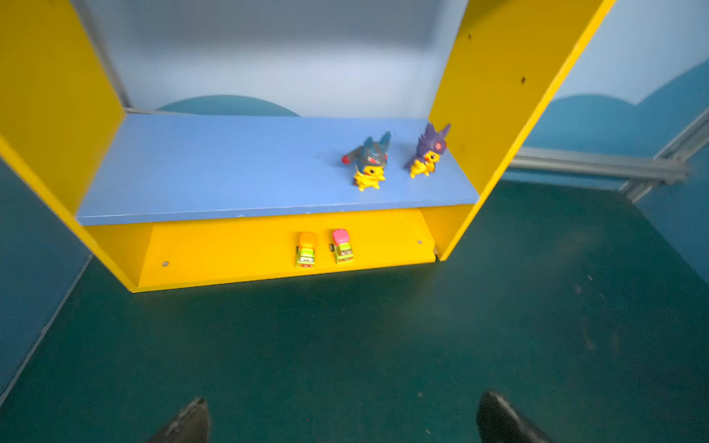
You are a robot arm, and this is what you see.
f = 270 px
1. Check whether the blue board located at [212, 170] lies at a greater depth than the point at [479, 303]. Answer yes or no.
no
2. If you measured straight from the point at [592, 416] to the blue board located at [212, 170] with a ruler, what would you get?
~583 millimetres
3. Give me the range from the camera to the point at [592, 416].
Maybe 356 millimetres.
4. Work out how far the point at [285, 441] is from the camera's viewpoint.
The point at [285, 441] sits about 279 millimetres away.
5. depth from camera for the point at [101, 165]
The depth is 301 millimetres.
